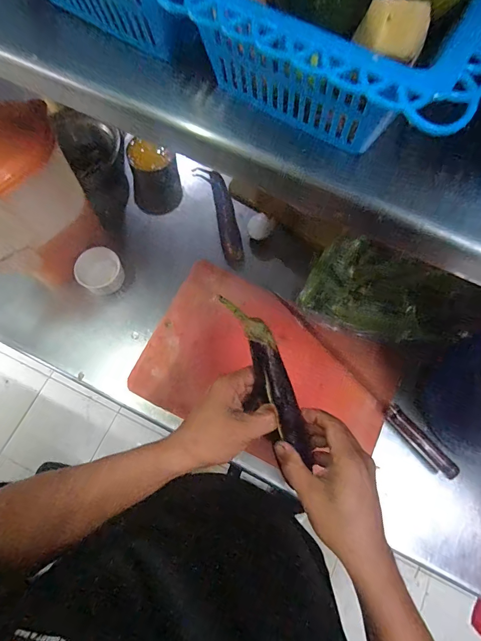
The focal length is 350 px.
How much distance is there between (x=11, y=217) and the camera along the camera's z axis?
0.42 m

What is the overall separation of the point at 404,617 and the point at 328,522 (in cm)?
9.3

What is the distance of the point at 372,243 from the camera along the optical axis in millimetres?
495

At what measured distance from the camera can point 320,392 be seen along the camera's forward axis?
0.57 m

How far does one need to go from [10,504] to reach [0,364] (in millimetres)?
1219

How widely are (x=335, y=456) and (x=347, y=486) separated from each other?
0.084 ft

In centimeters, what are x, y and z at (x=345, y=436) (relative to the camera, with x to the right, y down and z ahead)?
(9.6, 10.7, 32.6)

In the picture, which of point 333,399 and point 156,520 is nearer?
point 156,520

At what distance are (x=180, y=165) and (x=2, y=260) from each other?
333 mm

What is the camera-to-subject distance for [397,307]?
49.1cm

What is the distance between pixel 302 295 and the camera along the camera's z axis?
1.773ft

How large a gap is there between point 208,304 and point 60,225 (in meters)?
0.24

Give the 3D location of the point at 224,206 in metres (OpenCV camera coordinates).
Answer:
(-0.028, -0.194, 0.602)

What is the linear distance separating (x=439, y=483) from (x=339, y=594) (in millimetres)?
275

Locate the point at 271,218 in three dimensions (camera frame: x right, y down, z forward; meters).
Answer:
(0.051, -0.165, 0.573)

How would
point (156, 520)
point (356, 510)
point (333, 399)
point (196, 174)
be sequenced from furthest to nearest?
1. point (196, 174)
2. point (333, 399)
3. point (156, 520)
4. point (356, 510)

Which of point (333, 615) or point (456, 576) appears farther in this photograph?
point (456, 576)

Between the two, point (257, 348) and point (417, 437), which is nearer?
point (257, 348)

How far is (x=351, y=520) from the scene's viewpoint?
0.30 m

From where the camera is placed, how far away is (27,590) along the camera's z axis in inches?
11.87

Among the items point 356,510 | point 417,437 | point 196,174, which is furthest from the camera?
point 196,174

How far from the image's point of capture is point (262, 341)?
1.087ft

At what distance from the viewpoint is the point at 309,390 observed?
22.56 inches
